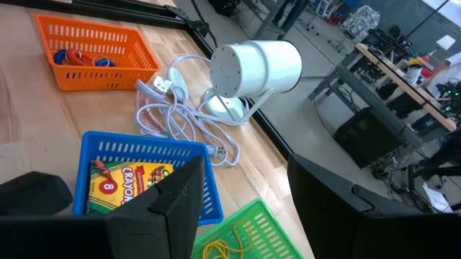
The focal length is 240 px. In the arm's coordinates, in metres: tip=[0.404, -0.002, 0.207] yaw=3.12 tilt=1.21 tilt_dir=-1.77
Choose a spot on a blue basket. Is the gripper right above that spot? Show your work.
Blue basket: at (148, 173)
Going straight down, the gripper lands: below the picture
Gap right in the picture ≈ -0.035 m
Gap up in the picture ≈ 0.103 m
Picture right, in the arm's axes = (cos(yaw), sin(yaw)) = (cos(3.12), sin(3.12)) = (-1.000, 0.022)
Picture up, in the arm's axes = (-sin(yaw), cos(yaw)) = (-0.022, -1.000)
Move = gap right · picture right + gap up · picture up = -0.035 · (-1.000, 0.022) + 0.103 · (-0.022, -1.000) = (0.033, -0.104) m
Target = tip + move = (0.404, -0.002) + (0.033, -0.104) = (0.437, -0.106) m
Distance to move = √(0.033² + (-0.104)²) = 0.109 m
Lined up (within 0.02 m)? 0.109 ≥ 0.02, so no
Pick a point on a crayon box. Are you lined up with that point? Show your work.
Crayon box: at (126, 183)
Going straight down, the gripper lands: below the picture
Gap right in the picture ≈ -0.055 m
Gap up in the picture ≈ 0.082 m
Picture right, in the arm's axes = (cos(yaw), sin(yaw)) = (cos(3.12), sin(3.12)) = (-1.000, 0.022)
Picture up, in the arm's axes = (-sin(yaw), cos(yaw)) = (-0.022, -1.000)
Move = gap right · picture right + gap up · picture up = -0.055 · (-1.000, 0.022) + 0.082 · (-0.022, -1.000) = (0.053, -0.083) m
Target = tip + move = (0.404, -0.002) + (0.053, -0.083) = (0.457, -0.085) m
Distance to move = √(0.053² + (-0.083)²) = 0.098 m
Lined up (within 0.02 m)? 0.098 ≥ 0.02, so no
